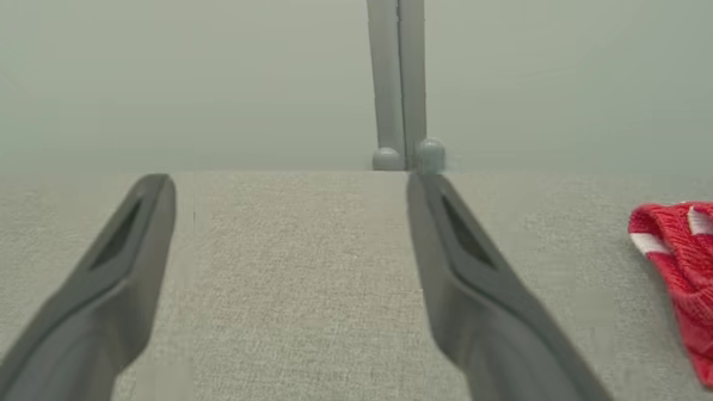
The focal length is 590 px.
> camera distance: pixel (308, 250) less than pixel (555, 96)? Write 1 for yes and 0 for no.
1
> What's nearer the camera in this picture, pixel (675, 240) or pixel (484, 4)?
Pixel (675, 240).
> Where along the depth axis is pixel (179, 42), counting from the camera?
76.4cm.
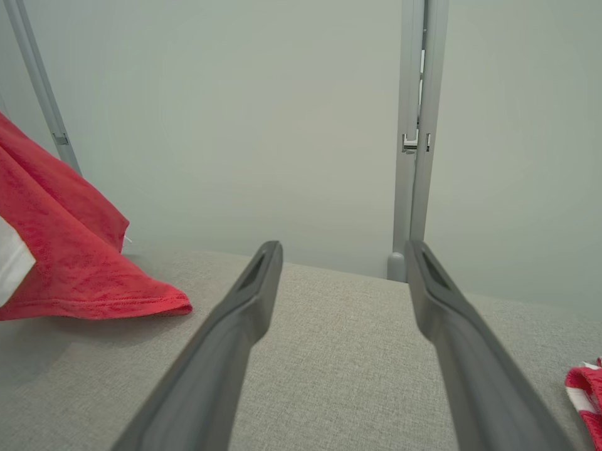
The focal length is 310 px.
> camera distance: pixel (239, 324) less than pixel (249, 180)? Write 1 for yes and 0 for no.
1
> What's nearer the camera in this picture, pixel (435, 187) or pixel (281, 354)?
Pixel (281, 354).
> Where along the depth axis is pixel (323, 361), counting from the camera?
27.0cm.
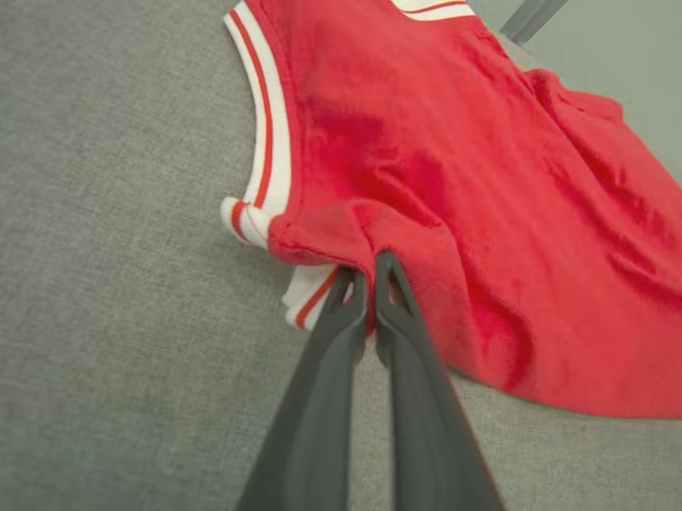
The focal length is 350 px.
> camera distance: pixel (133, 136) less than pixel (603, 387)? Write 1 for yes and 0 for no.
1
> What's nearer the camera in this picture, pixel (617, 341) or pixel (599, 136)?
Pixel (617, 341).
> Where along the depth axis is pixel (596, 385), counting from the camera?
18.6cm.
